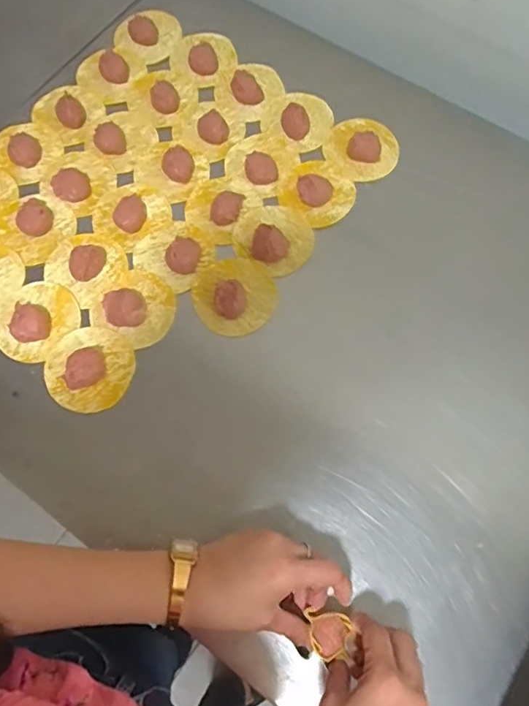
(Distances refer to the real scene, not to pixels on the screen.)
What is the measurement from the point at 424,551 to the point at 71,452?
32.6 cm

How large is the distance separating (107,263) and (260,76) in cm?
29.2

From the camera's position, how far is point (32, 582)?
318 millimetres

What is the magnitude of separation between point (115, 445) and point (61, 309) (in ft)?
0.499

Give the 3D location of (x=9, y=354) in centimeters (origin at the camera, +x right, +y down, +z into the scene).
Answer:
(-25.0, 0.2, 50.3)

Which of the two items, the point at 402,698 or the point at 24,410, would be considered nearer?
the point at 402,698

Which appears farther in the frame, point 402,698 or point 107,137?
point 107,137

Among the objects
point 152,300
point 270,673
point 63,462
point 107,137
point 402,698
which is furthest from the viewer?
point 107,137

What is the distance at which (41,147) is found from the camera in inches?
22.98

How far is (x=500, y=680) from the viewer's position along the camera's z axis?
40.6 centimetres

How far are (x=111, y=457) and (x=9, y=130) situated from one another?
38.5cm

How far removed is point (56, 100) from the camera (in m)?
0.589

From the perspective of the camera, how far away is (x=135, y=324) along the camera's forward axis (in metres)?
0.509

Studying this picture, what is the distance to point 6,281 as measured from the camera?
531 mm

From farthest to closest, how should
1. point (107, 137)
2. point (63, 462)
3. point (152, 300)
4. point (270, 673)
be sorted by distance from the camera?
1. point (107, 137)
2. point (152, 300)
3. point (63, 462)
4. point (270, 673)

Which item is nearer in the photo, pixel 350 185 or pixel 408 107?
pixel 350 185

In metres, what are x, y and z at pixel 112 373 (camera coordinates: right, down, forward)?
(-0.146, 0.020, 0.496)

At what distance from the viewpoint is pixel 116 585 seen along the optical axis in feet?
1.115

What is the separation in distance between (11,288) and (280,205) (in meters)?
0.293

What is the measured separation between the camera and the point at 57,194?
0.557 m

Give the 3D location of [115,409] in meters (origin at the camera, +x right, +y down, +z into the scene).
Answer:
(-0.142, 0.054, 0.488)

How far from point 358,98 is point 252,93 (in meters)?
0.155

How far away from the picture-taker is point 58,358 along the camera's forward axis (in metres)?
0.501
